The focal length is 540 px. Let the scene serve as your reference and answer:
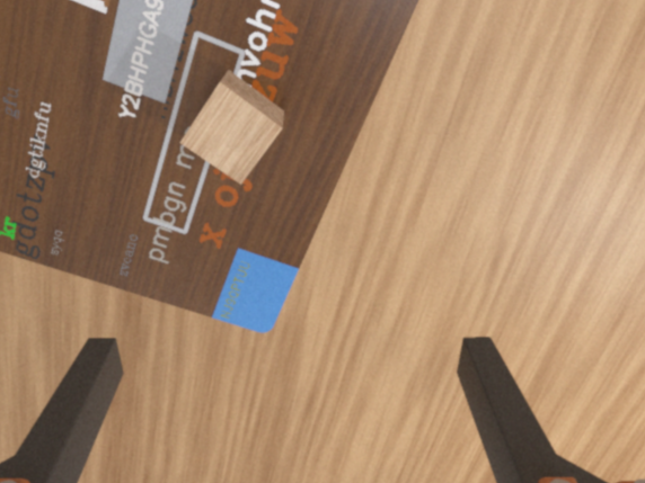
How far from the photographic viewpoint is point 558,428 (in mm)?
459

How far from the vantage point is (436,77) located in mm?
328

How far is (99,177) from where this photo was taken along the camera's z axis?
346mm

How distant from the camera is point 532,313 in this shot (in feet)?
1.332

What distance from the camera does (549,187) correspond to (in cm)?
36.2

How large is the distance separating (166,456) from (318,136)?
30.6 cm

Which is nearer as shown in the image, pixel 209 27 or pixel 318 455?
pixel 209 27

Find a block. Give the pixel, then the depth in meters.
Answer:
(235, 127), 0.296 meters

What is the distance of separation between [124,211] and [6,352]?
159 mm

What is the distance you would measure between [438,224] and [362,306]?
3.20 inches

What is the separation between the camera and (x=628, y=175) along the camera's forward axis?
1.184 feet

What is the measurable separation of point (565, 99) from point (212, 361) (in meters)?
0.303

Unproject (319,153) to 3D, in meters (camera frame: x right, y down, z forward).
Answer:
(-0.002, -0.055, 0.345)

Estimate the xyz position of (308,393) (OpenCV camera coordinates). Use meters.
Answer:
(-0.011, 0.122, 0.432)

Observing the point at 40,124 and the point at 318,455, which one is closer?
the point at 40,124

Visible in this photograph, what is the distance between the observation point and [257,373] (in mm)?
421

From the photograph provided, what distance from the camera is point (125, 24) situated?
1.010 feet
